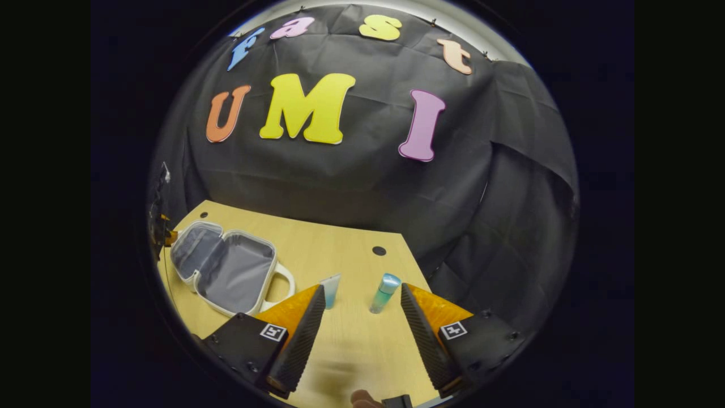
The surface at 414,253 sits 37.9 inches from the camera.
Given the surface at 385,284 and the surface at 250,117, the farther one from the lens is the surface at 250,117.
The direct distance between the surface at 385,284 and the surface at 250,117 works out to 32.6 inches.
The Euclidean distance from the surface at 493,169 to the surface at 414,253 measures 26.2 inches.
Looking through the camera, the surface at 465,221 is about 35.3 inches away.
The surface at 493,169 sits 29.4 inches from the camera.
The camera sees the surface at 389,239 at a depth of 31.7 inches.
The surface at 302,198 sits 29.3 inches from the camera.
